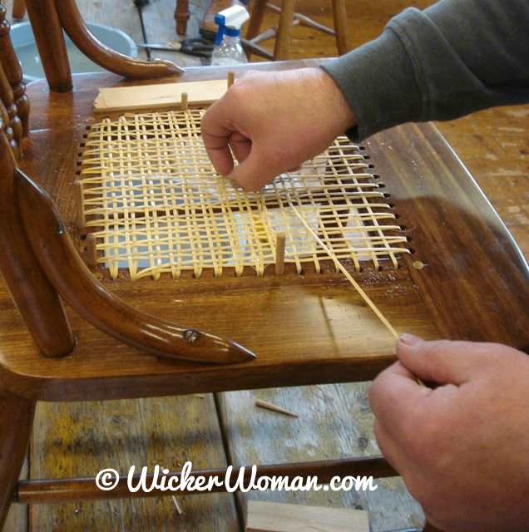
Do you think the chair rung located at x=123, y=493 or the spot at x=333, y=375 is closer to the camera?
spot at x=333, y=375

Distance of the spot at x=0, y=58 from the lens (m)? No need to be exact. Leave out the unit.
0.95

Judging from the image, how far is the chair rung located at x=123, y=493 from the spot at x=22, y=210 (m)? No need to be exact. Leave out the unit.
0.39

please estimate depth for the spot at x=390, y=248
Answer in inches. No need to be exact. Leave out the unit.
35

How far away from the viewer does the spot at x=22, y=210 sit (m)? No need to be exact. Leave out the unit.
0.74

